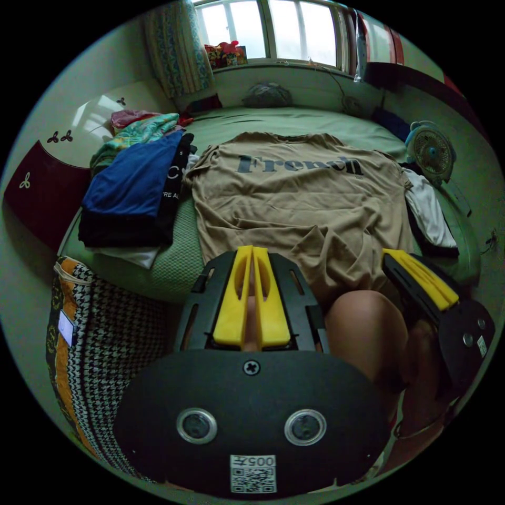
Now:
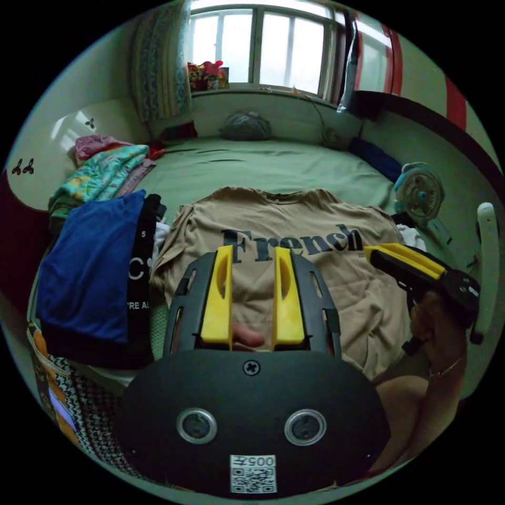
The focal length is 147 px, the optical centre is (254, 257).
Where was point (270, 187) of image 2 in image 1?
[282, 133]
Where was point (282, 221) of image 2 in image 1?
[289, 152]
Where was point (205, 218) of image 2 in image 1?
[227, 150]
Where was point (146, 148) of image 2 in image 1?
[177, 115]
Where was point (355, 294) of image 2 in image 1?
[351, 201]
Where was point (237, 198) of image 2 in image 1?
[254, 139]
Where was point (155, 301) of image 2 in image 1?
[183, 197]
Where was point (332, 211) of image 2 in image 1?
[337, 150]
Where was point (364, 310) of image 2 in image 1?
[359, 210]
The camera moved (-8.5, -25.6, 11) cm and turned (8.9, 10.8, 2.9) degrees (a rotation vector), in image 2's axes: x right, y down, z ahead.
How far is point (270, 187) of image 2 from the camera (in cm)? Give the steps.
Same point in image 1: (282, 133)
Lens distortion: too large to triangulate
Estimated depth ≈ 69.2 cm
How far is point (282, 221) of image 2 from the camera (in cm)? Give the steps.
Same point in image 1: (289, 152)
Lens distortion: too large to triangulate
Estimated depth ≈ 54.9 cm
